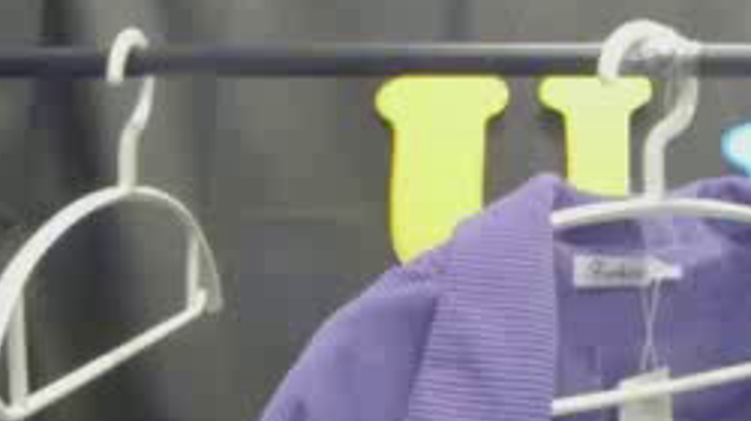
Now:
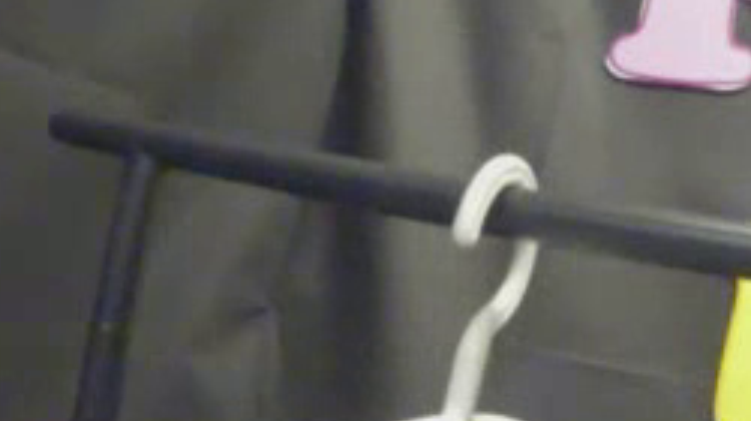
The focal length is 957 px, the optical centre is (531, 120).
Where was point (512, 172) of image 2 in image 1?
[138, 37]
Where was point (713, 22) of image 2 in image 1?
out of view
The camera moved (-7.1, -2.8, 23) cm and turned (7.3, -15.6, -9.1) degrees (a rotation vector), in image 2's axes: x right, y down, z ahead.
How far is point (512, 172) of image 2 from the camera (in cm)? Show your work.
Same point in image 1: (138, 37)
Lens distortion: too large to triangulate
Estimated depth ≈ 31.9 cm
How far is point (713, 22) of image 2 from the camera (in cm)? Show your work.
Same point in image 1: out of view, so can't triangulate
Estimated depth ≈ 106.7 cm
